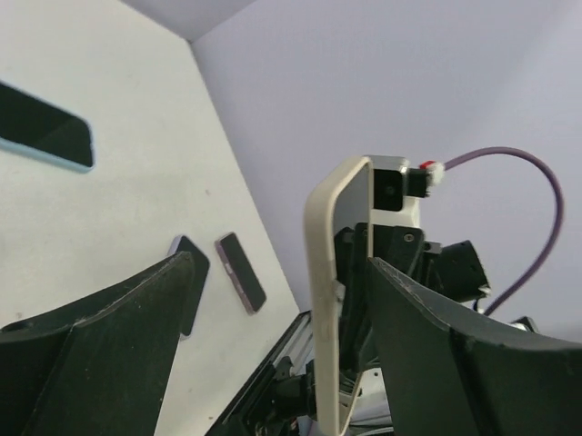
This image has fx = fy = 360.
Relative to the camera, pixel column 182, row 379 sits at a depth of 44.5 centimeters.
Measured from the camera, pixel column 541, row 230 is 76.0 centimeters away.
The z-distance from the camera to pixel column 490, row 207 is 77.6 centimeters.
